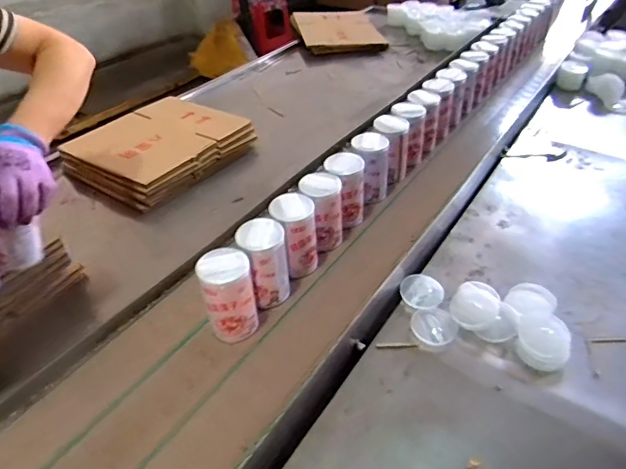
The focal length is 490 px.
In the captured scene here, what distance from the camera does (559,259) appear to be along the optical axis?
79.2 cm

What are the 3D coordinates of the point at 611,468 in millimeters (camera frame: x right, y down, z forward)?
(321, 250, 538)

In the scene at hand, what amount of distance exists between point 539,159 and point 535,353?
1.714ft

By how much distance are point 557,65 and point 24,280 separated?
1.23m

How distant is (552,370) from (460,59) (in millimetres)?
716

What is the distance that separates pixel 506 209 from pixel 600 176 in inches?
9.01

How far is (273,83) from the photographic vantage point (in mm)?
1316

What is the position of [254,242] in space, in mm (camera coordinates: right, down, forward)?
(-77, 9, 657)

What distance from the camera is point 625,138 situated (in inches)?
42.95

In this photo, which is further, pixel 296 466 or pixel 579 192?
pixel 579 192

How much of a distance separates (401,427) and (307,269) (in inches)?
10.05

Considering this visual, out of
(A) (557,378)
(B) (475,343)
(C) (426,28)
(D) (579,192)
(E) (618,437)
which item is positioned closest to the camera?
(E) (618,437)

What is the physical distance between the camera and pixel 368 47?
4.860 ft

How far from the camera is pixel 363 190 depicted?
0.83 m

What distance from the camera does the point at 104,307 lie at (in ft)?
2.59

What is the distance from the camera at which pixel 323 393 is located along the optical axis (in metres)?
0.62

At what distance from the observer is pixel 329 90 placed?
135.4 cm

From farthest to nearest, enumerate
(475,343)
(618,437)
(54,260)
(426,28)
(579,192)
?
(426,28)
(579,192)
(54,260)
(475,343)
(618,437)

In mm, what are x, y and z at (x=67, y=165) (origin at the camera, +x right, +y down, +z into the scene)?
(-495, -141, 1005)

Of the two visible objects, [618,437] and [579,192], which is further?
[579,192]

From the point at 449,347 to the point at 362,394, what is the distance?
138 mm

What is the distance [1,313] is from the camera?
712mm

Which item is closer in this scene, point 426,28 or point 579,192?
point 579,192
